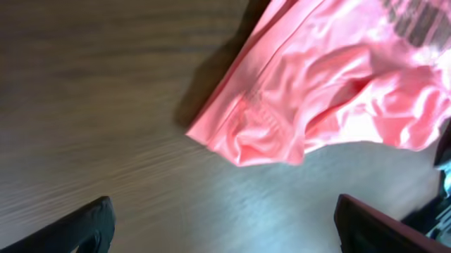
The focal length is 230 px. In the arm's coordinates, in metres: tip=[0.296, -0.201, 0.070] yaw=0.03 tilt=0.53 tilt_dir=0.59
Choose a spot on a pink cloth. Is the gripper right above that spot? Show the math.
Pink cloth: at (331, 81)
Spot straight below the gripper: (175, 154)
Gap right in the picture: about 0.143 m
Gap up in the picture: about 0.054 m
Picture right, in the arm's axes = (cos(yaw), sin(yaw)) = (cos(0.03), sin(0.03)) = (1.000, 0.030)
Picture up, in the arm's axes = (-sin(yaw), cos(yaw)) = (-0.030, 1.000)
Move = gap right * picture right + gap up * picture up = 0.143 * (1.000, 0.030) + 0.054 * (-0.030, 1.000) = (0.141, 0.058) m
Target = tip + move = (0.296, -0.201) + (0.141, 0.058) = (0.437, -0.143) m
Length of the move = sqrt(0.141^2 + 0.058^2) = 0.152 m
Lined up (within 0.02 m)? 0.152 >= 0.02, so no
